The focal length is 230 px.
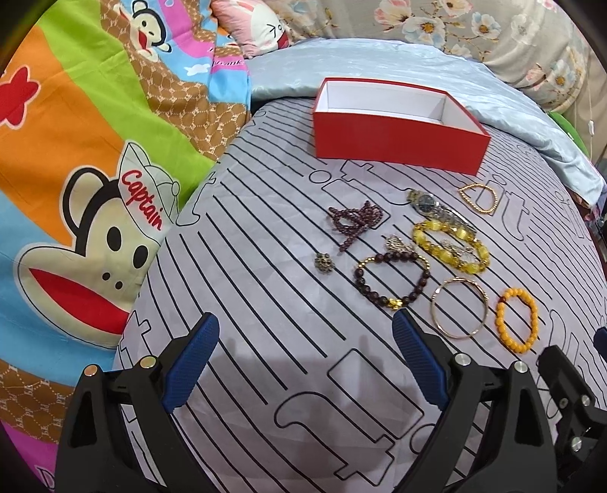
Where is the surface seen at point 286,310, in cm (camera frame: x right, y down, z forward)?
(-1.3, 5.0, 17.7)

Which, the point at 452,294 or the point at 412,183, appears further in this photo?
the point at 412,183

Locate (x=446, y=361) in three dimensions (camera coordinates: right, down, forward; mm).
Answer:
(53, 43, 68)

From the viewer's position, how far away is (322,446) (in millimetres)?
113

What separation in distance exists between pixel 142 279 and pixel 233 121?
0.340 meters

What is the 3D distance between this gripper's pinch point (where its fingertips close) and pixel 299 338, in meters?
0.047

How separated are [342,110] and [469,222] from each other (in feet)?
0.969

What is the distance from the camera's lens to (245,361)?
0.155 meters

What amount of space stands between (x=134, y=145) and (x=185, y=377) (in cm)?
25.4

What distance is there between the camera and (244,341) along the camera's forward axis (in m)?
0.165

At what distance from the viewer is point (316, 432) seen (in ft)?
0.397

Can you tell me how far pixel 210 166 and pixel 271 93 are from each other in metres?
0.211

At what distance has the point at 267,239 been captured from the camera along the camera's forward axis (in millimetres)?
216

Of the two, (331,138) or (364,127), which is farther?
(331,138)

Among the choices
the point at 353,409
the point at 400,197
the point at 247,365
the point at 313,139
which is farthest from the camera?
the point at 313,139

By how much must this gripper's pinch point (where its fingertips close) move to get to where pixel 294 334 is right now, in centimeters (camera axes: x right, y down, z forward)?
(-0.7, 3.1, 3.6)

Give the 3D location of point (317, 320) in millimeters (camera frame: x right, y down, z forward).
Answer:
(11, 56, 171)

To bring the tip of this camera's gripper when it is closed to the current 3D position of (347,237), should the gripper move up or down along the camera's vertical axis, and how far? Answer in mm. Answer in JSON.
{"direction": "up", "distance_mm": 43}

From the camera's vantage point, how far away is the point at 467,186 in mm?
231

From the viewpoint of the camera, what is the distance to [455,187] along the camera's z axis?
0.774 feet

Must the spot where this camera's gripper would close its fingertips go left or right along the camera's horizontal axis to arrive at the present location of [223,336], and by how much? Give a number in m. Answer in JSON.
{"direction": "left", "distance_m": 0.063}

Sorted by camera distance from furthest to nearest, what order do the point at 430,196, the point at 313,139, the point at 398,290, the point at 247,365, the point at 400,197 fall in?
the point at 313,139 > the point at 400,197 > the point at 430,196 > the point at 398,290 > the point at 247,365

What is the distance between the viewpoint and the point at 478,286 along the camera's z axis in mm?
168

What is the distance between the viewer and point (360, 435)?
11.6 cm

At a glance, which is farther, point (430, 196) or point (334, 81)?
point (334, 81)

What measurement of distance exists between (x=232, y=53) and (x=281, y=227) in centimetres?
64.3

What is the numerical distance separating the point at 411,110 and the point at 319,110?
0.681 feet
